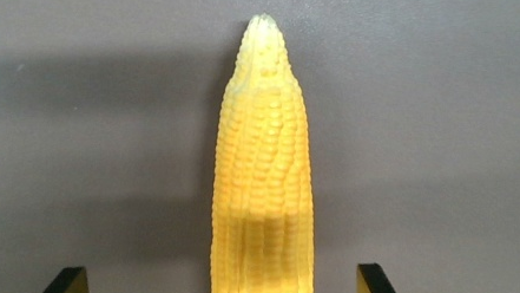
Q: How far does the arm still need to advance before the fingertips are even with the corn seen at <263, 197>, in mm? Leave out the unit.
A: 22
Q: Is the gripper's aim off the corn seen at <263, 197> by no more than 10 mm?
A: No
